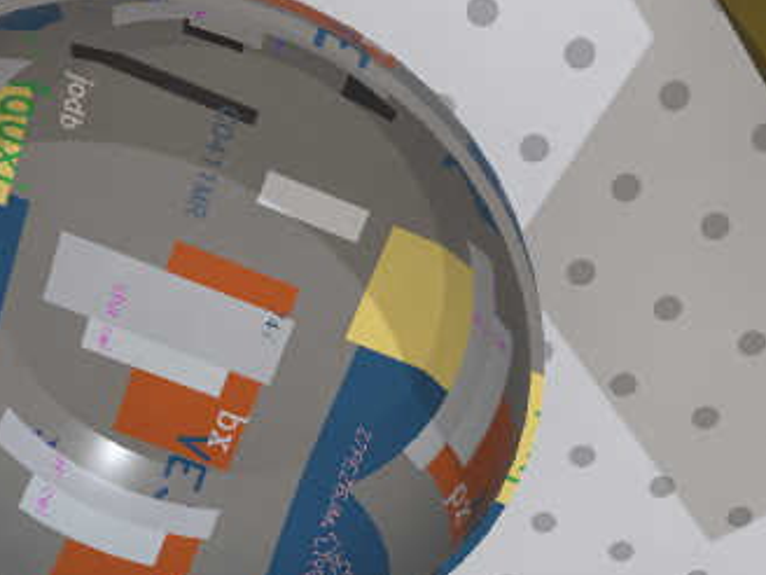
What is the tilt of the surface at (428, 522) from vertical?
13 deg
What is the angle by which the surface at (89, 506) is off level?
56 deg
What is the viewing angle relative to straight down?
25 deg
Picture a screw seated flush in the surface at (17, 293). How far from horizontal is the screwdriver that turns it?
90 deg
